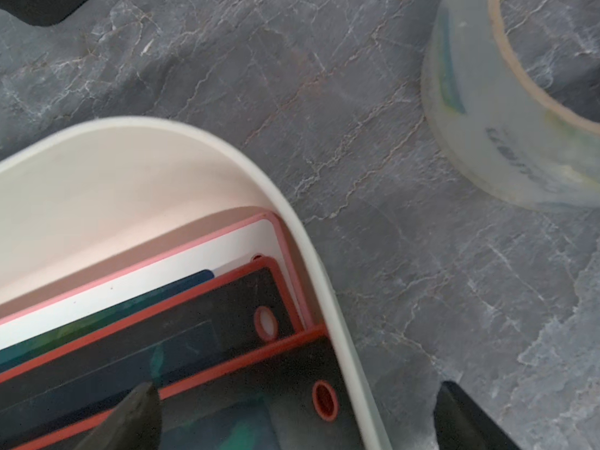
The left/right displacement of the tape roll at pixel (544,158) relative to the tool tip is 6.8 cm to the right.
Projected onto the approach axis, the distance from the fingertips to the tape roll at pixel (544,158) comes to 3.5 cm.
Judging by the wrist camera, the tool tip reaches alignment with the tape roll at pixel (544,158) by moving up.
